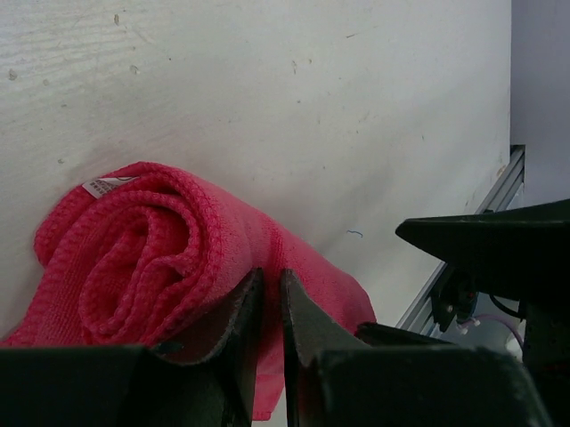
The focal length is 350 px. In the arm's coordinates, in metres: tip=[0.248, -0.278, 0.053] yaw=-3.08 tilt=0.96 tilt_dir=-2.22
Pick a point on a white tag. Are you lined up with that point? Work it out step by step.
White tag: pixel (98, 187)
Where the gripper would land, going straight down: (271, 273)
Error right in the picture: about -0.054 m
Error up in the picture: about 0.036 m
Picture right, in the arm's axes = (cos(yaw), sin(yaw)) = (cos(-3.08), sin(-3.08)) = (-0.998, -0.062)
Picture up, in the arm's axes = (-sin(yaw), cos(yaw)) = (0.062, -0.998)
Move = error right * picture right + error up * picture up = -0.054 * (-0.998, -0.062) + 0.036 * (0.062, -0.998) = (0.056, -0.033) m
Target = tip + move = (0.248, -0.278) + (0.056, -0.033) = (0.304, -0.311) m
Length of the move = sqrt(0.056^2 + (-0.033)^2) = 0.065 m
Lined up (within 0.02 m)? 0.065 >= 0.02, so no
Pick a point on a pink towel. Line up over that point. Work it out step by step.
Pink towel: pixel (139, 253)
Where the gripper would land, going straight down: (271, 273)
Error right in the picture: about -0.049 m
Error up in the picture: about 0.015 m
Picture right, in the arm's axes = (cos(yaw), sin(yaw)) = (cos(-3.08), sin(-3.08)) = (-0.998, -0.062)
Picture up, in the arm's axes = (-sin(yaw), cos(yaw)) = (0.062, -0.998)
Move = error right * picture right + error up * picture up = -0.049 * (-0.998, -0.062) + 0.015 * (0.062, -0.998) = (0.050, -0.012) m
Target = tip + move = (0.248, -0.278) + (0.050, -0.012) = (0.298, -0.290) m
Length of the move = sqrt(0.050^2 + (-0.012)^2) = 0.051 m
Lined up before the move (within 0.02 m)? 0.051 >= 0.02, so no
